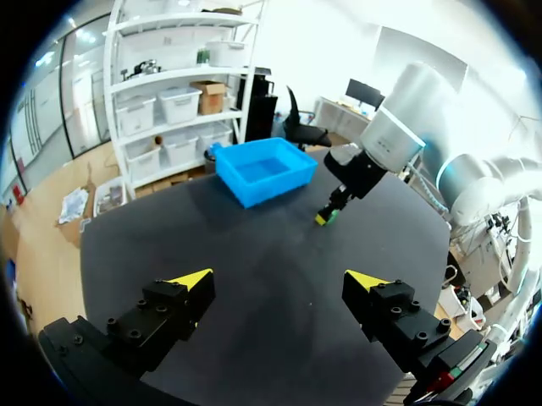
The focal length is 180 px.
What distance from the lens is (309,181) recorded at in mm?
514

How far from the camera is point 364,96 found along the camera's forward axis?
8.060 ft

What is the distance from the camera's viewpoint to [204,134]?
1487 mm

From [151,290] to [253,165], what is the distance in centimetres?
49.2

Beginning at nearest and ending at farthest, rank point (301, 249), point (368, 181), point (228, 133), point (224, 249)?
point (368, 181) < point (224, 249) < point (301, 249) < point (228, 133)

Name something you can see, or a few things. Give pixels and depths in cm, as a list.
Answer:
- cube (331,216): 37.8 cm
- box (254,190): 37.6 cm

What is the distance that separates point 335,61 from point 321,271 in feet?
10.29

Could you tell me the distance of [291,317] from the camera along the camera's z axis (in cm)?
24.9

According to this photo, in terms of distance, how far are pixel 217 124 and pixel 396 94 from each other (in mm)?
1725

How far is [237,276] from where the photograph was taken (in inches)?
11.13

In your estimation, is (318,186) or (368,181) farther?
(318,186)

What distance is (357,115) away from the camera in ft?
7.03

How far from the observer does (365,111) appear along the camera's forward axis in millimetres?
2315

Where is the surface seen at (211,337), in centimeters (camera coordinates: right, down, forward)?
(-9.9, 19.3, 19.8)

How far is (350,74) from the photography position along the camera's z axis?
2.37 meters

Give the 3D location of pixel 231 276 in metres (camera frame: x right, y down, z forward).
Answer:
(-0.080, 0.117, 0.280)

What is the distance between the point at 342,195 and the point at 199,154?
1471 mm

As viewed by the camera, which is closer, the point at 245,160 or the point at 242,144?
the point at 242,144
